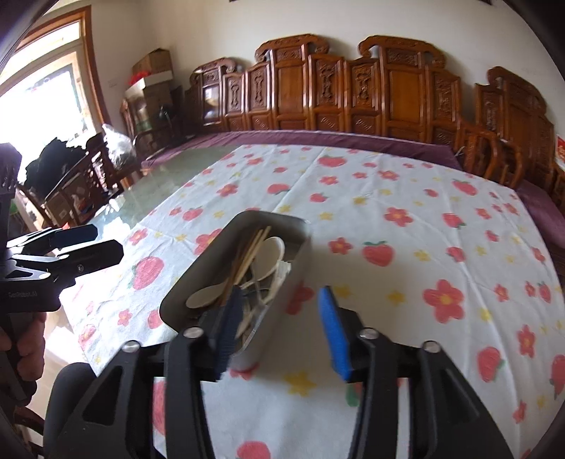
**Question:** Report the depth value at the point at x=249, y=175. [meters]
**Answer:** 0.558 m

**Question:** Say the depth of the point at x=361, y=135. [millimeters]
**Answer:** 1046 mm

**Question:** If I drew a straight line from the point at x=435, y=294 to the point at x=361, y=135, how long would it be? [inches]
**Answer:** 41.8 in

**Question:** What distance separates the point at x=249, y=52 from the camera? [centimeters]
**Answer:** 112.8 cm

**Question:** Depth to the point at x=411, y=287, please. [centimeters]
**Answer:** 24.9 cm

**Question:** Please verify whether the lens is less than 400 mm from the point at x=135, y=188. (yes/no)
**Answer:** no

